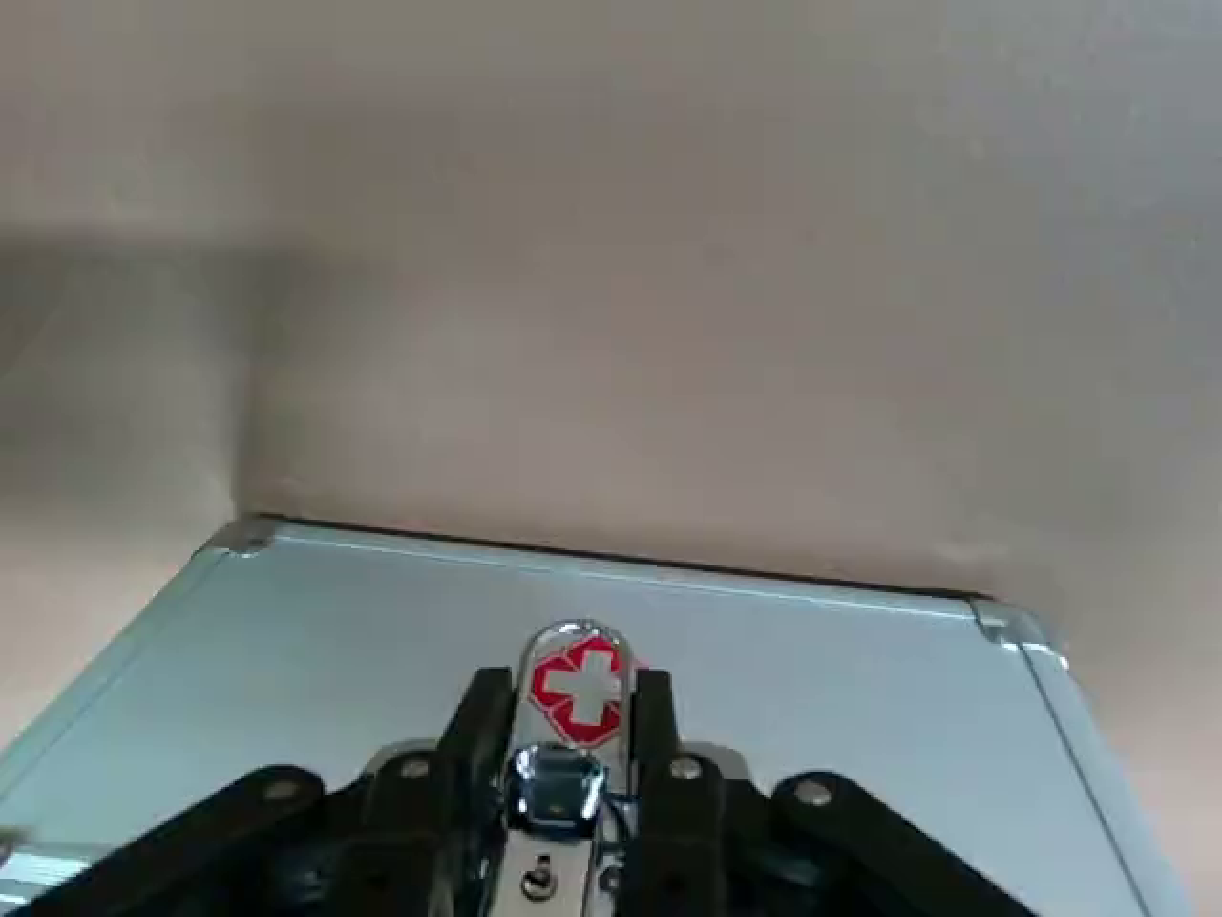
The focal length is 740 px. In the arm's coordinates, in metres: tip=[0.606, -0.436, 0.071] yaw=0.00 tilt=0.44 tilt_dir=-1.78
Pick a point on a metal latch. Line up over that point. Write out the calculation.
Metal latch: at (581, 690)
Spot straight below the gripper: (575, 709)
Error right in the image ≈ 0.000 m
Error up in the image ≈ -0.003 m
Image right, in the arm's axes = (cos(yaw), sin(yaw)) = (cos(0.00), sin(0.00)) = (1.000, 0.000)
Image up, in the arm's axes = (-sin(yaw), cos(yaw)) = (0.000, 1.000)
Move = error right × image right + error up × image up = 0.000 × (1.000, 0.000) + (-0.003) × (0.000, 1.000) = (0.000, -0.003) m
Goal = tip + move = (0.606, -0.436) + (0.000, -0.003) = (0.606, -0.439) m
Distance to move = √(0.000² + (-0.003)²) = 0.003 m
Lined up already (within 0.02 m)? 0.003 < 0.02, so yes
